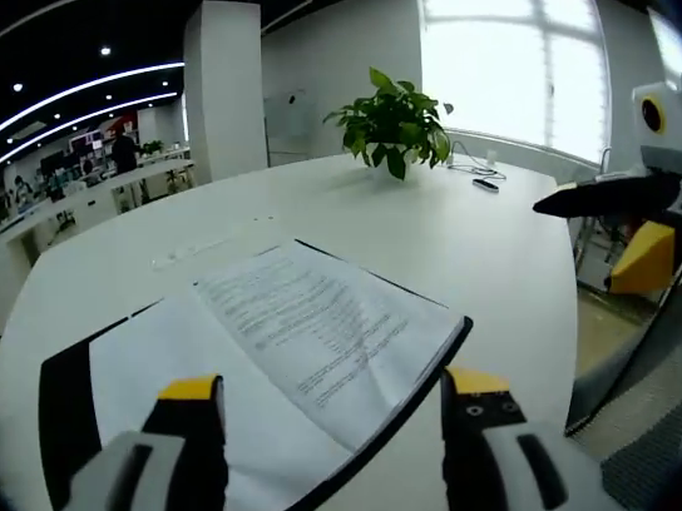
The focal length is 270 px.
does the surface at (351, 288) sit closer to the lens than the square white column at (225, 93) does
Answer:
yes
What's the straight distance from the square white column at (225, 93) over to the surface at (499, 251)? No need to be exact. Reply in plain English.
Answer:
The Euclidean distance from the square white column at (225, 93) to the surface at (499, 251) measures 283 cm.
Is the surface at (354, 461) or is the surface at (499, 251) the farther one from the camera? Reply in plain English.
Answer:
Of the surface at (354, 461) and the surface at (499, 251), the more distant from the viewpoint is the surface at (499, 251).
What's the distance to the surface at (472, 241) from the camera position? No need to be exact. Reply in plain English.
Answer:
The picture puts the surface at (472, 241) at a depth of 45 cm.
Is the surface at (331, 192) set back farther from the camera than the surface at (273, 89)?
Answer:
no
From the camera, how far is the surface at (508, 167)? No need to be exact. Reply in plain English.
Answer:
The range from the camera to the surface at (508, 167) is 134 cm.
distance from the surface at (354, 461) to the surface at (472, 241)? No need to be exact. Reply in plain English.
Answer:
As the crow flies, the surface at (354, 461) to the surface at (472, 241) is 42 cm.
